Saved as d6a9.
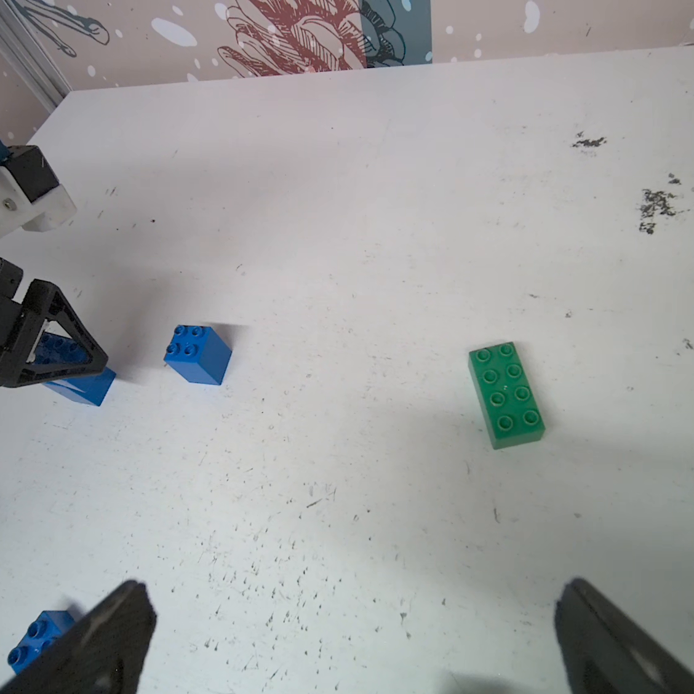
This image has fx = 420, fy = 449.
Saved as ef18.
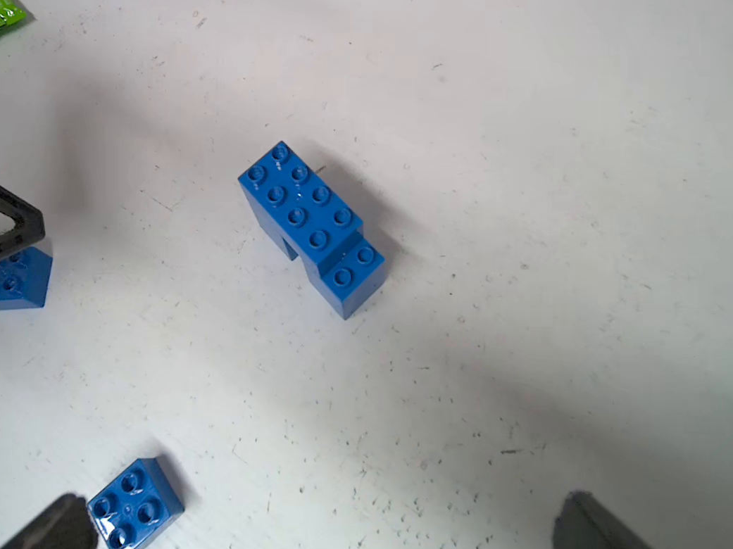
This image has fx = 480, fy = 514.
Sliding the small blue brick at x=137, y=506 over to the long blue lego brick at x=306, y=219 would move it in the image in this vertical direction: up.
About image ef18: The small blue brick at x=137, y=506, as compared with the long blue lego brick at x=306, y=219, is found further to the left in the image.
